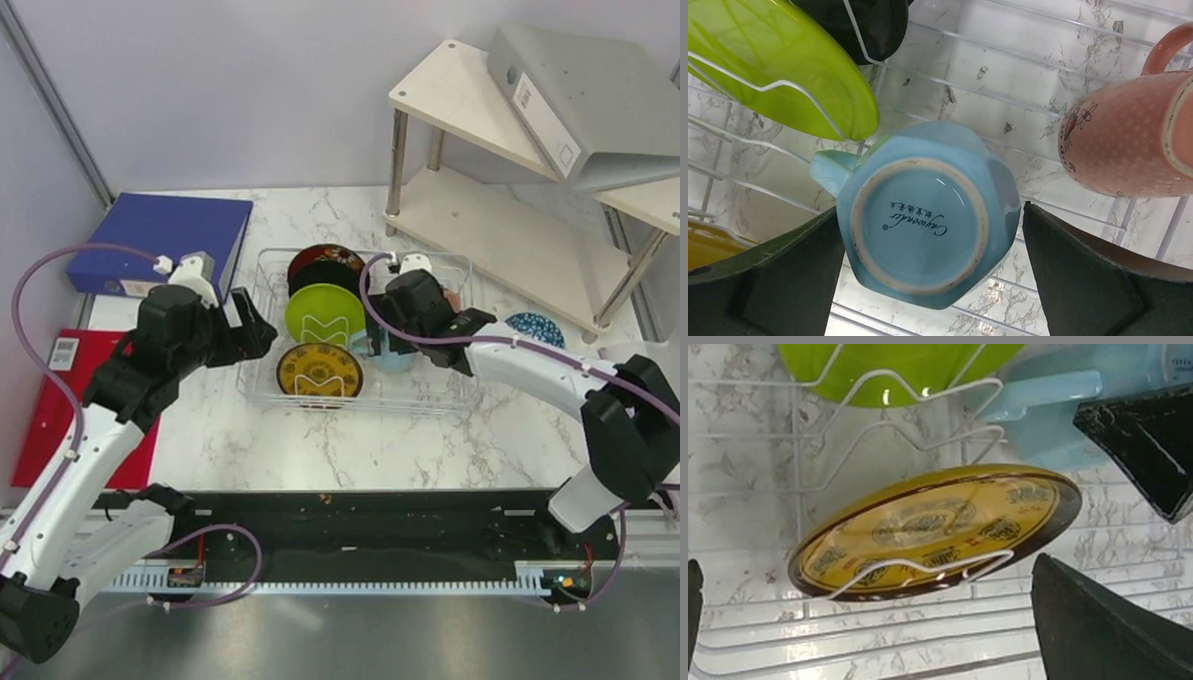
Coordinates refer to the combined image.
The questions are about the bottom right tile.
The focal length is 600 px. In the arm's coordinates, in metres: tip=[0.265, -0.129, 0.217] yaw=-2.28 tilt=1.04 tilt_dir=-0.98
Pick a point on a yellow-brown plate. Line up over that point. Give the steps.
Yellow-brown plate: pixel (932, 528)
Spot straight below the gripper: (719, 565)
Gap right in the image ~ 0.100 m
Gap up in the image ~ 0.019 m
Image right, in the arm's axes = (cos(yaw), sin(yaw)) = (cos(-2.28), sin(-2.28)) = (-0.651, -0.759)
Image up, in the arm's axes = (-sin(yaw), cos(yaw)) = (0.759, -0.651)
Move = gap right * image right + gap up * image up = 0.100 * (-0.651, -0.759) + 0.019 * (0.759, -0.651) = (-0.051, -0.088) m
New position = tip + move = (0.265, -0.129) + (-0.051, -0.088) = (0.214, -0.217) m
Length of the move = sqrt((-0.051)**2 + (-0.088)**2) = 0.102 m
Lined up before moving (within 0.02 m)? 0.102 >= 0.02, so no
